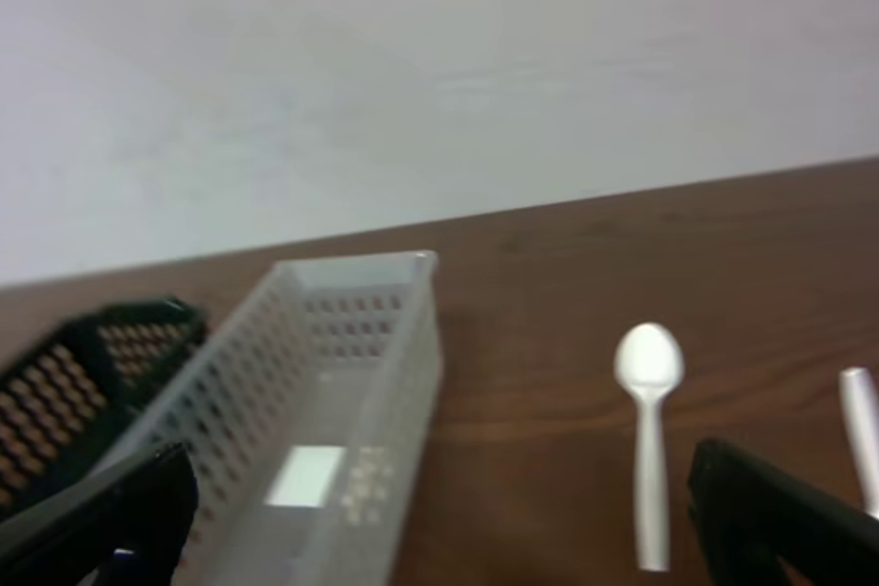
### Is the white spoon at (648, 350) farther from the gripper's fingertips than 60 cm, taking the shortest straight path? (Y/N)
N

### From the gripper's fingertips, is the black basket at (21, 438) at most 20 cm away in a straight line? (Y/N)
N

